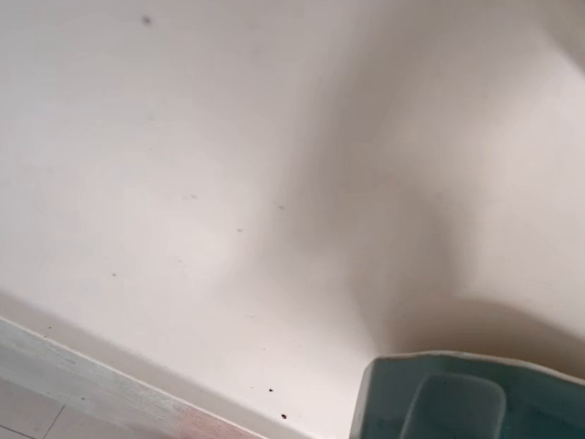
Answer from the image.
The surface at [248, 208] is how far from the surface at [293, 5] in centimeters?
About 5.1 centimeters apart.
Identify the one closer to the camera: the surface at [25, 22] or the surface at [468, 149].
I'd say the surface at [468, 149].
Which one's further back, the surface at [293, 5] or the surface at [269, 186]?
The surface at [269, 186] is deeper.
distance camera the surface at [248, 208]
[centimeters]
About 11.6 centimeters from the camera.
